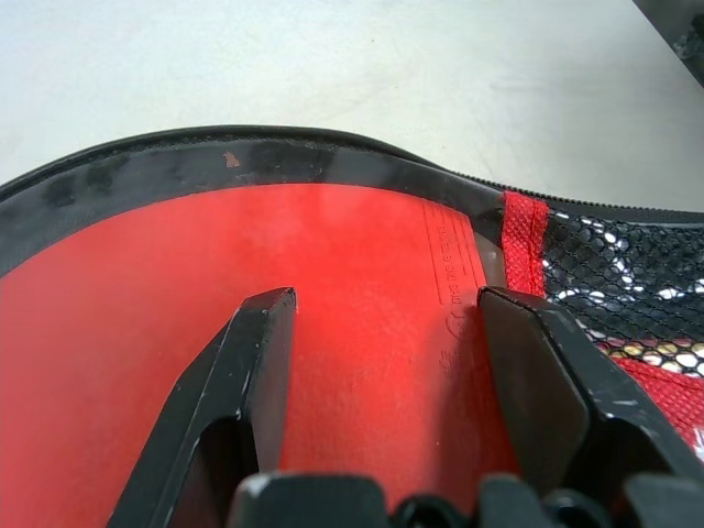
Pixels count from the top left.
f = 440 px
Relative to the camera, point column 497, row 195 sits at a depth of 125 mm.
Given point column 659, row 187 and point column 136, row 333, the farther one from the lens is point column 659, row 187.
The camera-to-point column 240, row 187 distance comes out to 133 mm.
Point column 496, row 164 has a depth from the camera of 150 mm.
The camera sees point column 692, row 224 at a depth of 116 mm.
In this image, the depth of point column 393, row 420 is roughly 95 mm.
